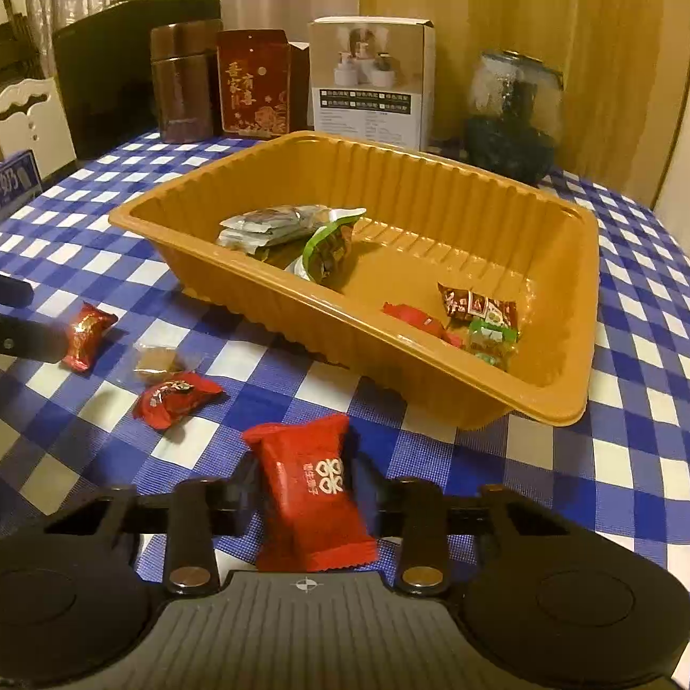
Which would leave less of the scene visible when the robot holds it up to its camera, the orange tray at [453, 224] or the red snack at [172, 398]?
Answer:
the orange tray
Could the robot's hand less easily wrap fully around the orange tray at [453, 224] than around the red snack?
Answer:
yes
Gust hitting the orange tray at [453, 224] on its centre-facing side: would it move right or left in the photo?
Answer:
right
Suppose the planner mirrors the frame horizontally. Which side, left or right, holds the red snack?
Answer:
right
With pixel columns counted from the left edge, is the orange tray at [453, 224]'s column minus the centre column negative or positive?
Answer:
positive
